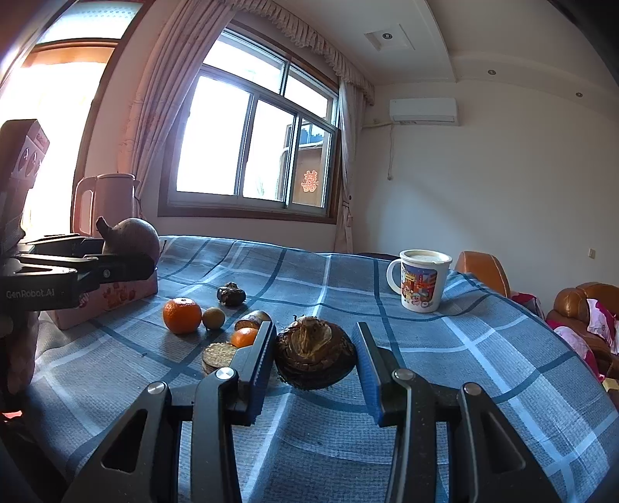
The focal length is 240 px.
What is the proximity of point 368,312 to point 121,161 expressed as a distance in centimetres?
132.3

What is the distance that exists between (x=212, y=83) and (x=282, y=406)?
73.29 inches

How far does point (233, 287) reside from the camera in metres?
0.339

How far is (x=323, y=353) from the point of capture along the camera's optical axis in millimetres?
100

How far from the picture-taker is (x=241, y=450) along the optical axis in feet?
0.345

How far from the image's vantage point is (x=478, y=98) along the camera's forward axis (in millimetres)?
1602

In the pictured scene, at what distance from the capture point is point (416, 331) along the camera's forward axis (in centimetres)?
30.2

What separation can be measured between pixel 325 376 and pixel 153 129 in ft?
4.445

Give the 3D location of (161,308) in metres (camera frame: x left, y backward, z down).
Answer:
(0.204, -0.273, 0.057)

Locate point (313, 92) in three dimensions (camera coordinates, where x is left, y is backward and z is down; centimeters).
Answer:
(-1.6, -205.1, -186.9)

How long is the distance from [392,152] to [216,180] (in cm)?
193.4

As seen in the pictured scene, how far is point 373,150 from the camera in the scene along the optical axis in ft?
8.179

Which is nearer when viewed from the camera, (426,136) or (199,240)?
(199,240)

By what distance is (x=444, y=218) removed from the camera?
6.963 ft

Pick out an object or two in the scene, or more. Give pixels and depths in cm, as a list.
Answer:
- white printed mug (421, 280): 36.7 cm
- pink kettle (112, 203): 41.8 cm
- small yellow-brown fruit (213, 318): 25.1 cm
- blue checked cloth (445, 367): 21.2 cm
- dark fruit (231, 295): 32.6 cm
- brown scaly fruit (315, 358): 9.9 cm

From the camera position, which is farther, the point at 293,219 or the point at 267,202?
the point at 293,219

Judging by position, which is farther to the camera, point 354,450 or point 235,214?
point 235,214

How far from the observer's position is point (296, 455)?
0.355 feet
